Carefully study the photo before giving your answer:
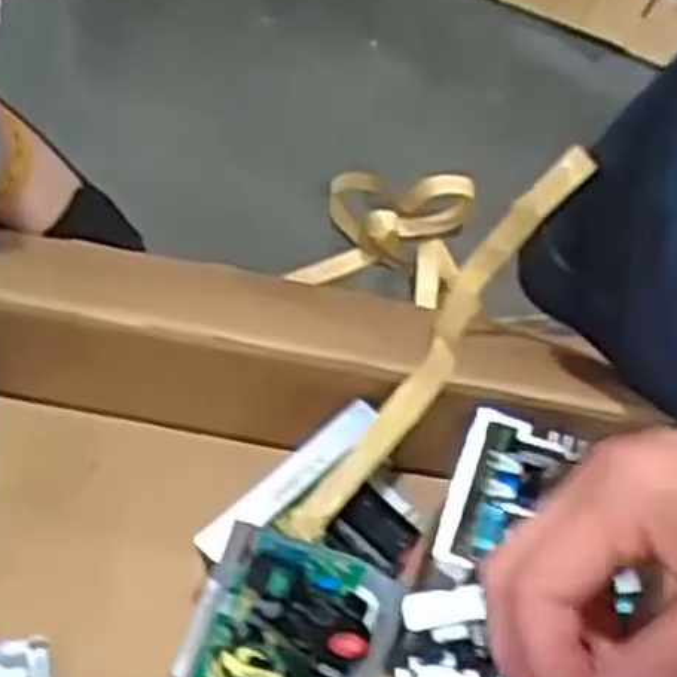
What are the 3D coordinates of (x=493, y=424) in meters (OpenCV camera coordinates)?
(0.073, 0.042, 0.535)

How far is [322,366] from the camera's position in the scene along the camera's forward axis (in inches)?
22.21

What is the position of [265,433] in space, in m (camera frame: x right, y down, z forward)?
(-0.041, 0.054, 0.631)

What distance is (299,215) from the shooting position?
100.4 cm

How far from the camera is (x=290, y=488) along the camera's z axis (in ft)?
1.813

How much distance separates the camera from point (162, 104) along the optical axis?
96.7cm

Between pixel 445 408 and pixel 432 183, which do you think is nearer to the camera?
pixel 445 408

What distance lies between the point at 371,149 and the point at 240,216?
136 mm

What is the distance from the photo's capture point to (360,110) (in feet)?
3.160

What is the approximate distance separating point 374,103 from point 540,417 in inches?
18.86

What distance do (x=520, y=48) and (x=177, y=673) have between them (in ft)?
2.186

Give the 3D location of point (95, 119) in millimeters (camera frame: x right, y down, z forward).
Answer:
(-208, -184, 981)

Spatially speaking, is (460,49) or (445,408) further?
(460,49)

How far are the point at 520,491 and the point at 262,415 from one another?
15.7 centimetres

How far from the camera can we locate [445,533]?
51.0 centimetres

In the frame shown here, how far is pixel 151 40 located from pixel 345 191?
0.716 ft

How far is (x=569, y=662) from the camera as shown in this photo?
0.314m

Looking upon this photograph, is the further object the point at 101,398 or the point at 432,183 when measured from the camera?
the point at 432,183

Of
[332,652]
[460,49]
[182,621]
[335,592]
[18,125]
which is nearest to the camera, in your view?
[332,652]

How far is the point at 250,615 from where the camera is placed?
0.517 m

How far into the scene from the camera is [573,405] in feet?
1.825

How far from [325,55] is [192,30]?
0.373 ft

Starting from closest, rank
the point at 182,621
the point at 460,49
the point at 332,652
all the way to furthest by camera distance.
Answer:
the point at 332,652 < the point at 182,621 < the point at 460,49
